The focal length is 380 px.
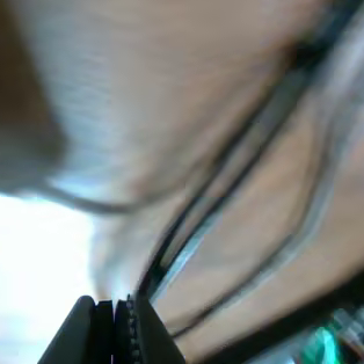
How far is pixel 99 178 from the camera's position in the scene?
0.102 metres

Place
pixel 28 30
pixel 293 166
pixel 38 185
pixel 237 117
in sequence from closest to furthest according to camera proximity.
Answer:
pixel 28 30, pixel 38 185, pixel 237 117, pixel 293 166

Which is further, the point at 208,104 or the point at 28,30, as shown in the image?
the point at 208,104

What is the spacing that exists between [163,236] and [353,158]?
0.089 metres

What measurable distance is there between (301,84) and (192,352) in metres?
0.187

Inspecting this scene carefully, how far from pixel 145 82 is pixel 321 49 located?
0.182ft

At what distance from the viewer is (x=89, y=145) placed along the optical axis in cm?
9.2

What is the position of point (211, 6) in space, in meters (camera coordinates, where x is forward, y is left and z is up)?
(0.085, -0.006, 0.039)

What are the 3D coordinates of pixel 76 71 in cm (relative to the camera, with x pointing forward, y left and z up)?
(7.8, 2.2, 2.4)

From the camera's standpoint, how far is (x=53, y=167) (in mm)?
91

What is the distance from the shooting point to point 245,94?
11.0 cm

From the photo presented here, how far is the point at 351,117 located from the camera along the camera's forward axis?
149 millimetres

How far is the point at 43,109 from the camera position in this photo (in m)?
0.079

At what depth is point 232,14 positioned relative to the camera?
9.0cm

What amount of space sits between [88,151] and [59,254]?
3.9 centimetres

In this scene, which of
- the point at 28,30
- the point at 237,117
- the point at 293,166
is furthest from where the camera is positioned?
the point at 293,166

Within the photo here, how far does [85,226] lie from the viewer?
11.1cm

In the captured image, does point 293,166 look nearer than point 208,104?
No

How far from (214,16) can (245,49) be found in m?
0.014

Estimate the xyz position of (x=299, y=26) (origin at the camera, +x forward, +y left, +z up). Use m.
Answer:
(0.104, -0.030, 0.040)

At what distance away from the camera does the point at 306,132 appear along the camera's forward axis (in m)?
0.140

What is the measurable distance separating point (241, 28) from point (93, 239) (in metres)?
0.073
